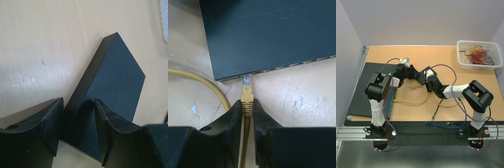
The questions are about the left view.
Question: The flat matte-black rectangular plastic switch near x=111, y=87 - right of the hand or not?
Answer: yes

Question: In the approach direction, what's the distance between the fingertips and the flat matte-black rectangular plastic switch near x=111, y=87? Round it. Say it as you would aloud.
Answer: one inch

